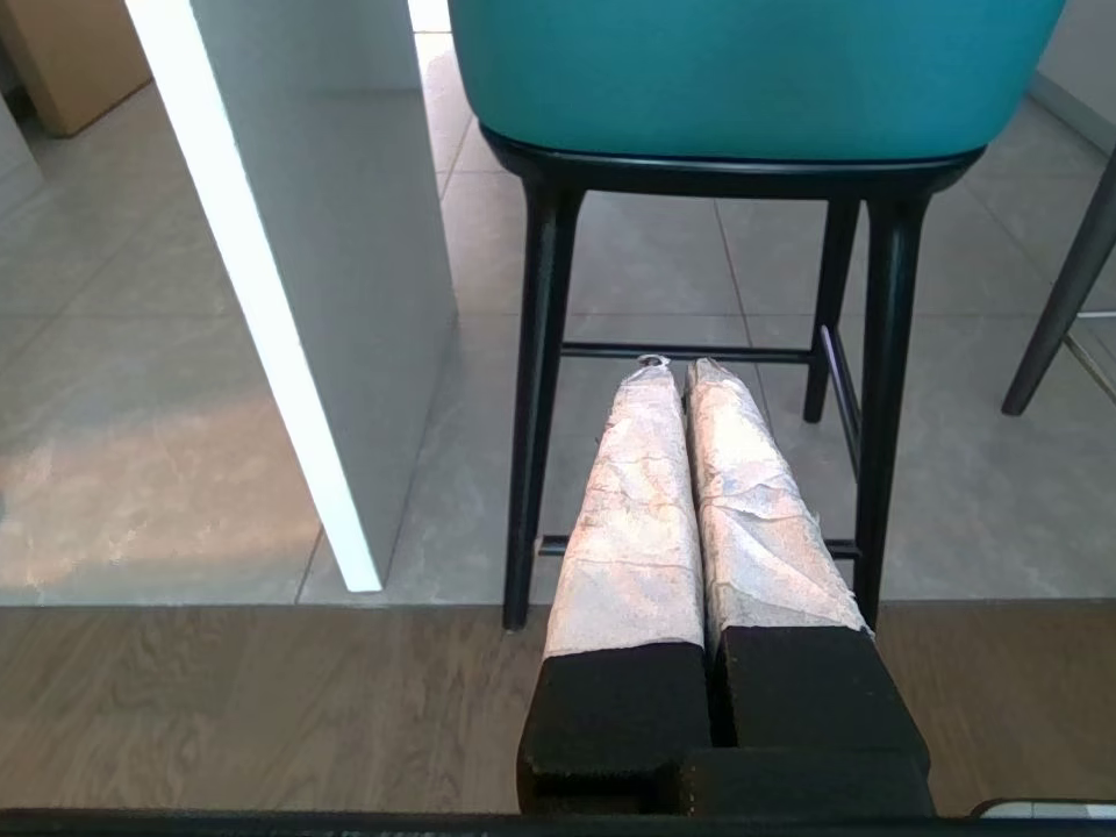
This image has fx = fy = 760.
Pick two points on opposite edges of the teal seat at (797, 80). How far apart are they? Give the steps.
True size ≈ 35.6 cm
Edge pixels: (464, 80), (1028, 80)
Size in pixels = 1028 − 464 = 564 px
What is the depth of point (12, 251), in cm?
147.2
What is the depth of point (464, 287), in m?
1.398
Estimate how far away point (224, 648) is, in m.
0.835
